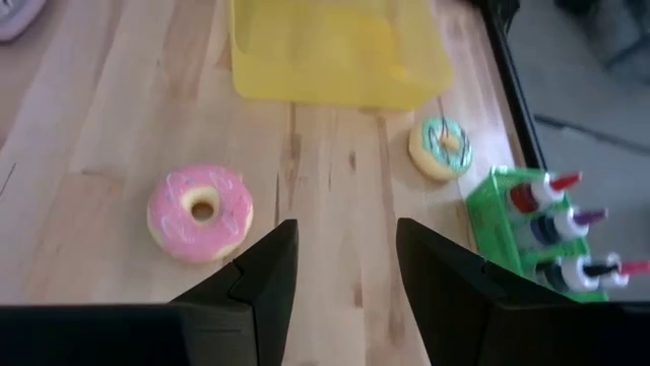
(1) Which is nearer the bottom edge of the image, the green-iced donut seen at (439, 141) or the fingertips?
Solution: the fingertips
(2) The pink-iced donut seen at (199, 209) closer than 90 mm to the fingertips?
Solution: no
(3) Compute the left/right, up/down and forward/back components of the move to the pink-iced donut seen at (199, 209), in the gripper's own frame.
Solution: left: 115 mm, down: 66 mm, forward: 155 mm
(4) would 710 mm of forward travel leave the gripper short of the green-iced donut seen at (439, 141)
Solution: no
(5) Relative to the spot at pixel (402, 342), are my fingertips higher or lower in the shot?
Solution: higher
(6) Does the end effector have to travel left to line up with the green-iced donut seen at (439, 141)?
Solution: no
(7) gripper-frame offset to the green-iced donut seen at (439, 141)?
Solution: right: 127 mm, down: 40 mm, forward: 287 mm
